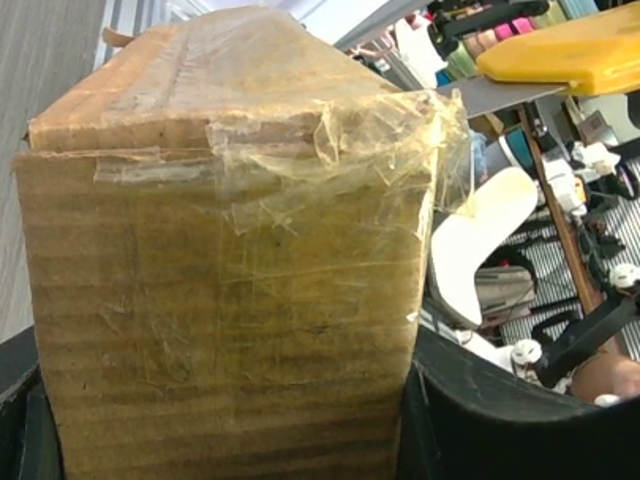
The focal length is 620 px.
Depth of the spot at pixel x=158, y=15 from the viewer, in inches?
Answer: Depth: 27.8 in.
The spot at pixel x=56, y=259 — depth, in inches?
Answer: Approximately 3.0 in.
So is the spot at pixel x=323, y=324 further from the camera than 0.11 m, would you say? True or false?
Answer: false
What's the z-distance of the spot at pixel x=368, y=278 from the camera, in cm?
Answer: Approximately 8.5 cm.
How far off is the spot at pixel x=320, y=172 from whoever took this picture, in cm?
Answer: 7.8 cm from the camera.
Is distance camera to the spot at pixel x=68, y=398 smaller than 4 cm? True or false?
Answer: false
